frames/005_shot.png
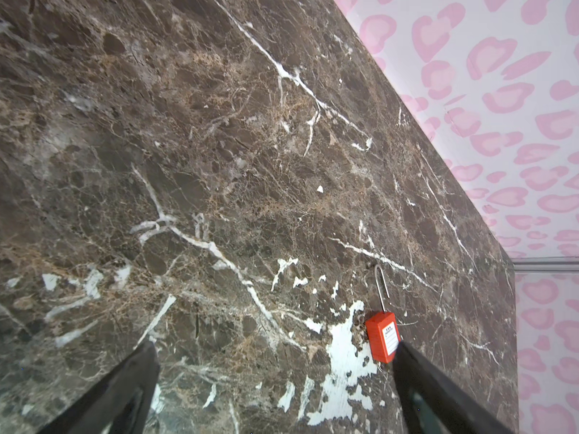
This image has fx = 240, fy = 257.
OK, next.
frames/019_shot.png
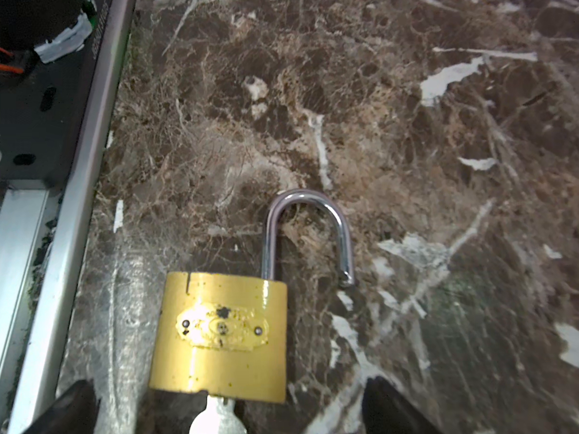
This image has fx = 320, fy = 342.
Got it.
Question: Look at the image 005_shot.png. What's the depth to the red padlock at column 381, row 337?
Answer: Roughly 12.2 inches.

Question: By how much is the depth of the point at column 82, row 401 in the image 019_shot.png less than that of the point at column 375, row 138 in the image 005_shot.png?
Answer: 12.8 inches.

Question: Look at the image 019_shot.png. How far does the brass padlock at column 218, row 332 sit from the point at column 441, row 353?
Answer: Roughly 3.4 inches.

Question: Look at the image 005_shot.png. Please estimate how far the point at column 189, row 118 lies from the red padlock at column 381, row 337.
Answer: Roughly 12.5 inches.

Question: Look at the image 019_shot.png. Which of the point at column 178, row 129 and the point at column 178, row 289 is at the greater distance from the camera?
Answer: The point at column 178, row 129.

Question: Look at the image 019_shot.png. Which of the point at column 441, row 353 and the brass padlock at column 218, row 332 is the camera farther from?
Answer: The point at column 441, row 353.

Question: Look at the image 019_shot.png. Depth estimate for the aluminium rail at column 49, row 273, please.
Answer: Roughly 4.9 inches.

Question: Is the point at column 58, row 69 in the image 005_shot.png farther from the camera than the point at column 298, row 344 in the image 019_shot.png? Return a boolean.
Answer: True

